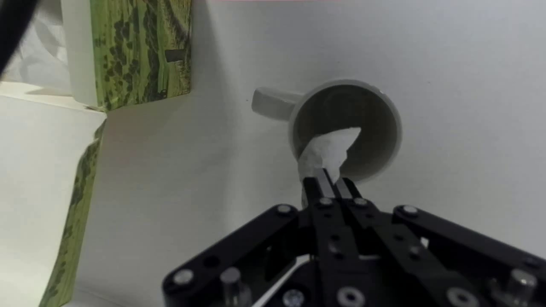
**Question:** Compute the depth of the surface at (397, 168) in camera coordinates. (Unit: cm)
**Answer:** About 31.1 centimetres.

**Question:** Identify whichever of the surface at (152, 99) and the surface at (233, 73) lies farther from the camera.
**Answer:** The surface at (233, 73).

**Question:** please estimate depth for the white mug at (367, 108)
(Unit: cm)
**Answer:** About 29.3 centimetres.

